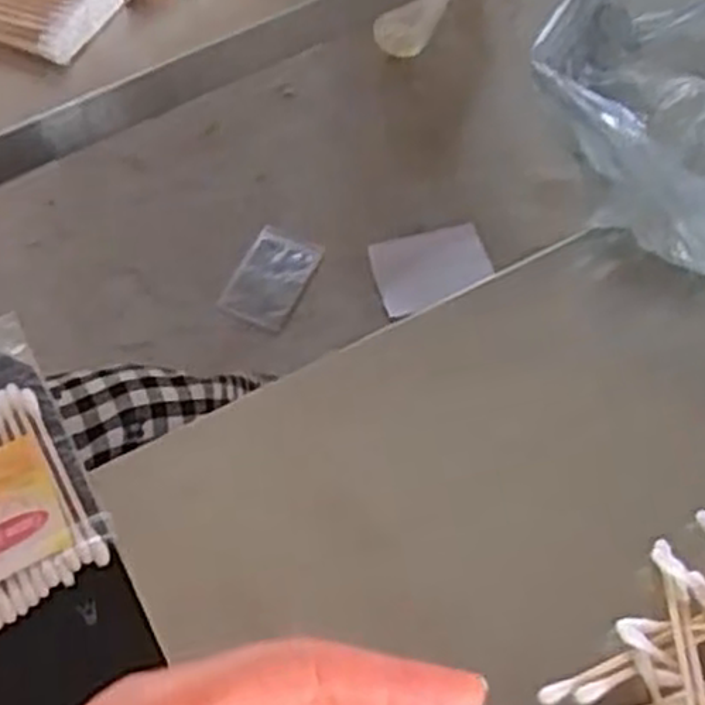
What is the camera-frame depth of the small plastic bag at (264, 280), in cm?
94.6
